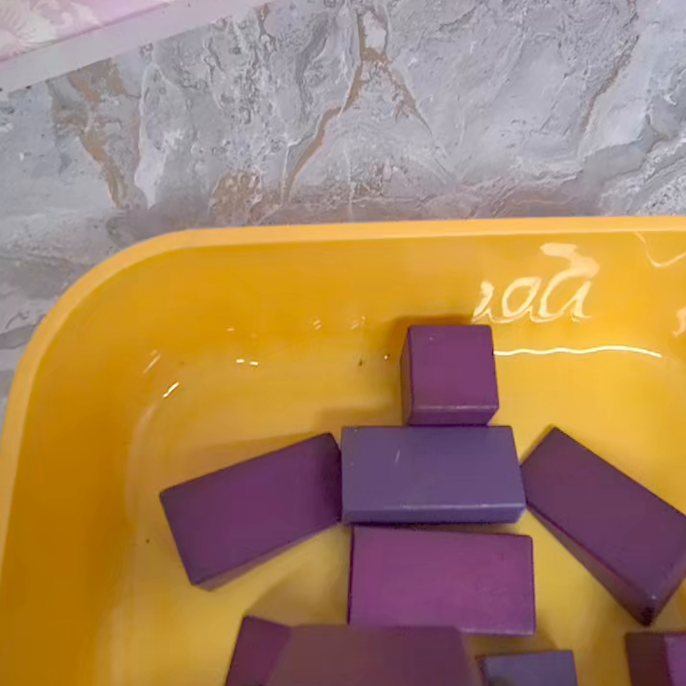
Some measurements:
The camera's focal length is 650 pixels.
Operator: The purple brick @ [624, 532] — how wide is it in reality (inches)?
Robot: Close to 1.3 inches.
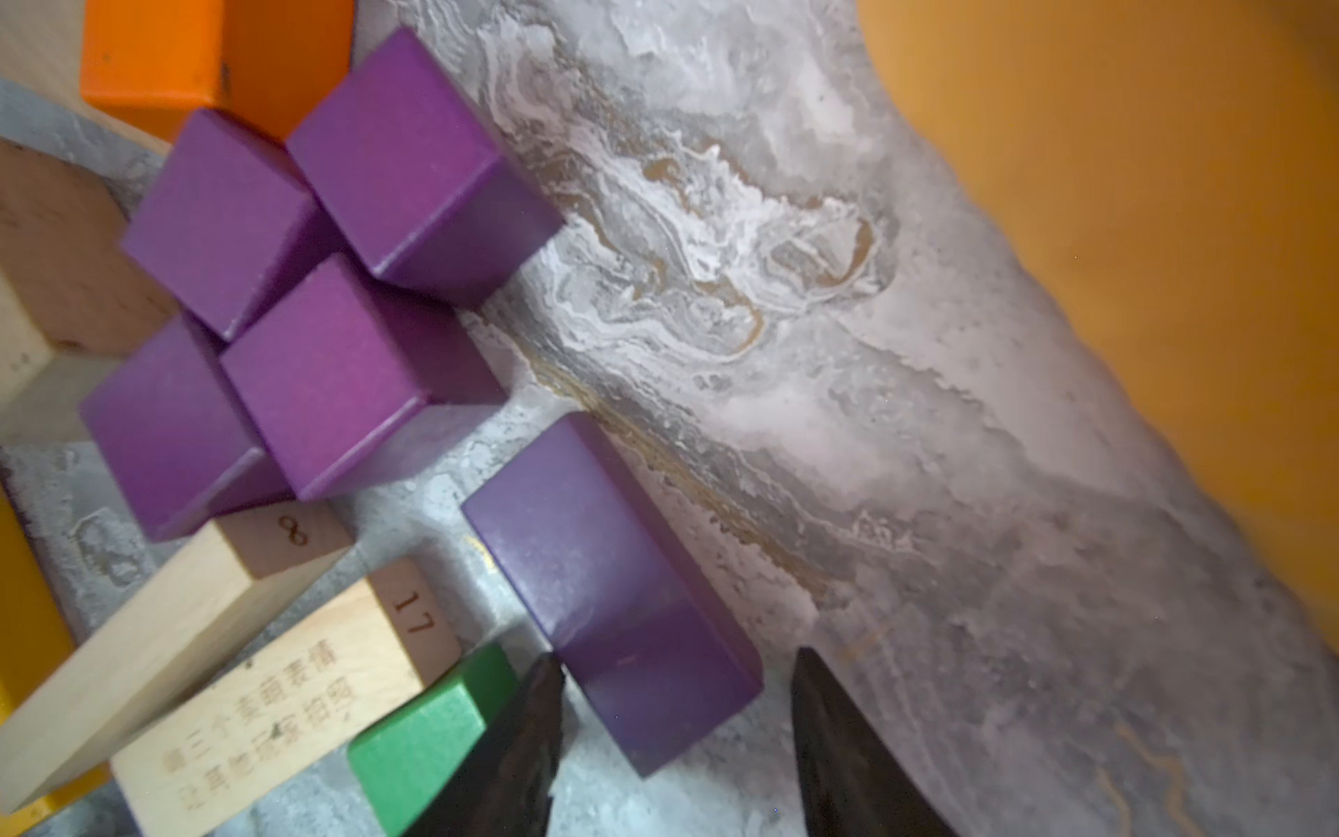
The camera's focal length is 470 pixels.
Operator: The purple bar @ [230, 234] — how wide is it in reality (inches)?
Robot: Close to 1.2 inches.
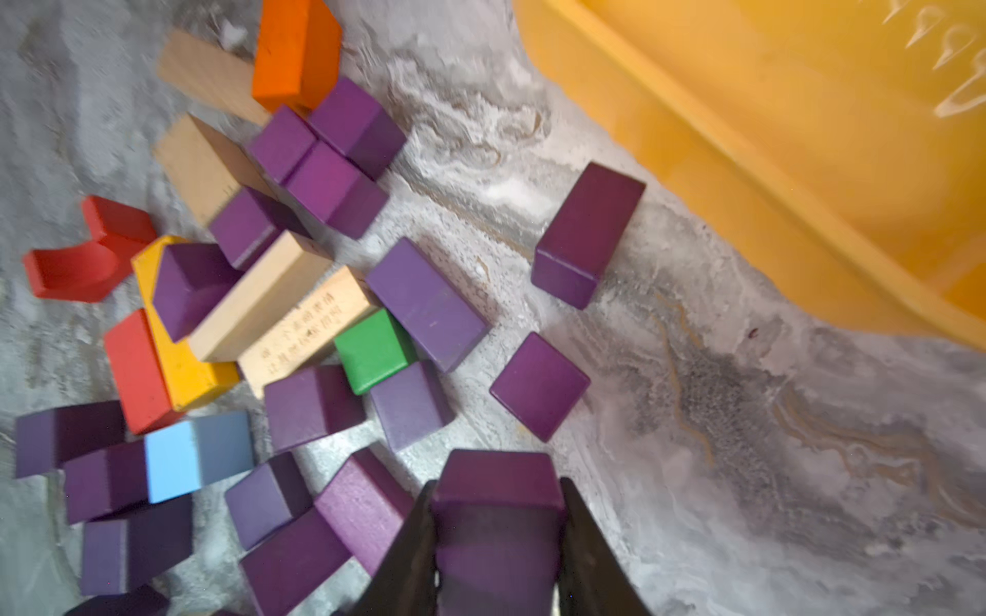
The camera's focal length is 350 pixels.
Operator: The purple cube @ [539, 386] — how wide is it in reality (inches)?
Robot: Close to 1.2 inches.
